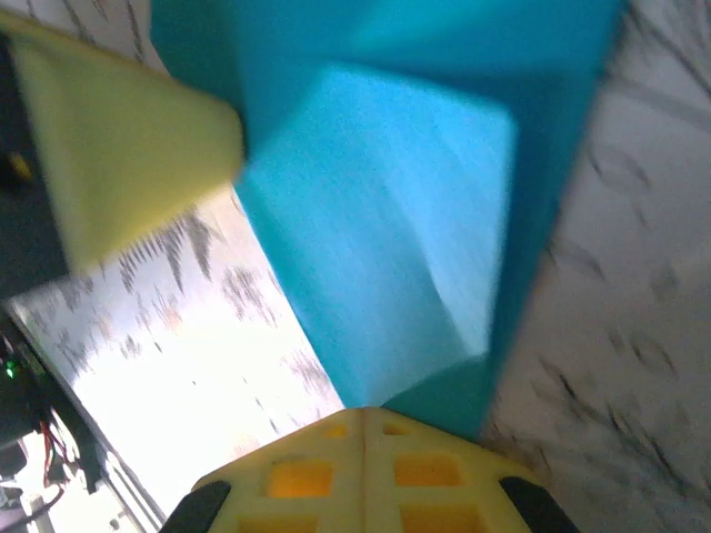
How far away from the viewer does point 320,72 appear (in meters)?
0.073

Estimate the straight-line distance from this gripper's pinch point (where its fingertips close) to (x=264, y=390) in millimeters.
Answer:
38

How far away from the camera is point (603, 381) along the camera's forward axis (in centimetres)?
5.9

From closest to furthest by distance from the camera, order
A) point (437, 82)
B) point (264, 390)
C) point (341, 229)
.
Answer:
point (437, 82) < point (341, 229) < point (264, 390)

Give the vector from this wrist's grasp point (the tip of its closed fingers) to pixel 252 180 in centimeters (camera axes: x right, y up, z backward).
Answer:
(-2.4, 5.4, -0.1)

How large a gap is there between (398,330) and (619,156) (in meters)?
0.045

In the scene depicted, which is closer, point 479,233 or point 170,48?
point 479,233

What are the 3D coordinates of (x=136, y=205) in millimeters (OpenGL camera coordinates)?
(-38, 10, -74)

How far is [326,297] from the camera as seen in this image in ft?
0.297

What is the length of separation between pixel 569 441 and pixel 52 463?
16.04 inches

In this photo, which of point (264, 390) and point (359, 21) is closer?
point (359, 21)

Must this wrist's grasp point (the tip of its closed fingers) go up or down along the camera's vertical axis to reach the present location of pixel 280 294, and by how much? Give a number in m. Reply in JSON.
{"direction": "up", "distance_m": 0.029}

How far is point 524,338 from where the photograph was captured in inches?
2.54

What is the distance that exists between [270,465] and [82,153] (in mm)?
56

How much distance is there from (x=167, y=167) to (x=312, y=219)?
28mm

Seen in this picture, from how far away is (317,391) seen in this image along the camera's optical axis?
104 mm

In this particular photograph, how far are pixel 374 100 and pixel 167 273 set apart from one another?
0.325 ft

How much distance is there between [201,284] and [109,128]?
65 mm

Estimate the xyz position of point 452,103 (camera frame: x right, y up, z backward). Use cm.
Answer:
(1.3, 2.2, -6.0)

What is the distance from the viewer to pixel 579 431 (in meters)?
0.063

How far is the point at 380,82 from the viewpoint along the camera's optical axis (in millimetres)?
66

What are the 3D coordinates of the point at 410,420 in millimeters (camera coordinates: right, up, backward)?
(10, -29, -83)

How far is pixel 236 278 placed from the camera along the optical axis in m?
0.112

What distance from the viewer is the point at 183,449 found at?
17.9 centimetres

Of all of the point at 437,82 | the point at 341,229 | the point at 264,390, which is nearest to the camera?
the point at 437,82

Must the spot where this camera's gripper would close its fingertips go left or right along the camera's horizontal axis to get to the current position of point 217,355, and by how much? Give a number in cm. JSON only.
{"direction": "left", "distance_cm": 4.5}
